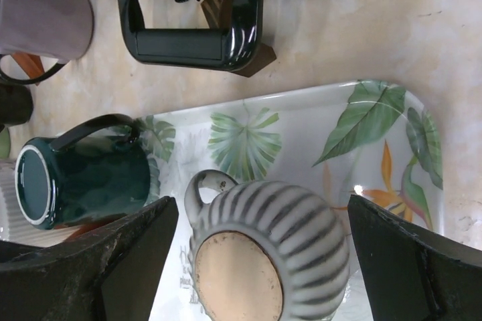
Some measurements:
**What's the straight-line gap from fingertip to the dark green mug?**
~0.181 m

**What's the straight-line gap from fingertip to the white ribbed cup @ 12,230?**
~0.269 m

**What's the straight-line gap from fingertip to the leaf-print tray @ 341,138?**
~0.083 m

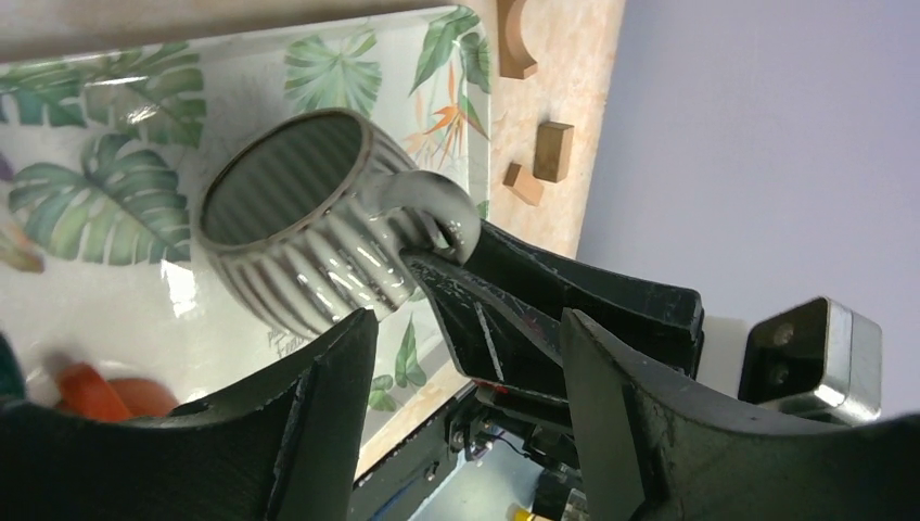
**What's the straight-line gap from fingertip to the mug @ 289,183?**
~0.117 m

**What's the straight-line gap from fingertip to the leaf-print tray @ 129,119?**
~0.162 m

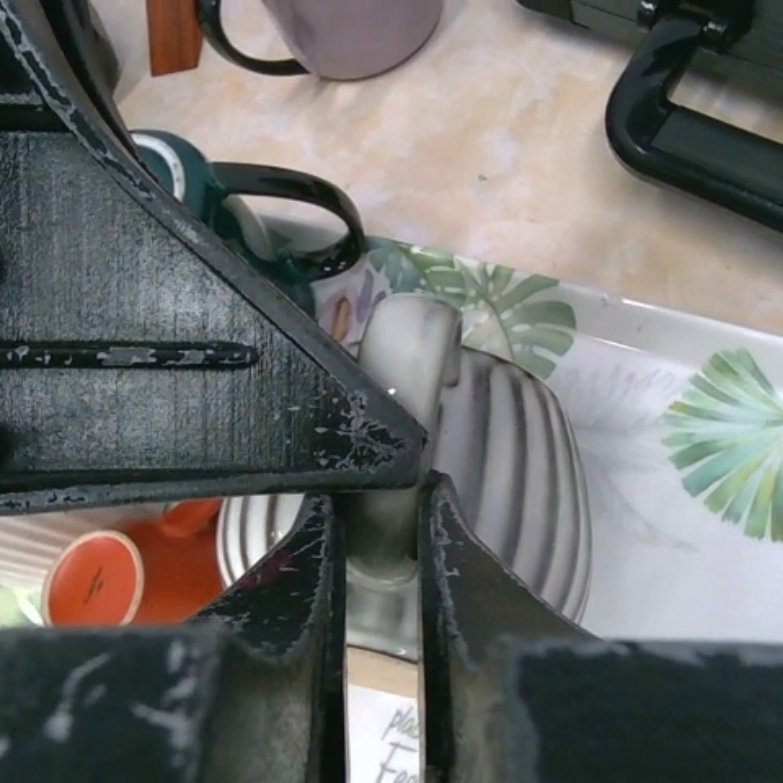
**What's the straight-line gap from fingertip to the mug @ 206,186?**
~0.138 m

**What's the straight-line gap from fingertip to the orange cup?**
~0.110 m

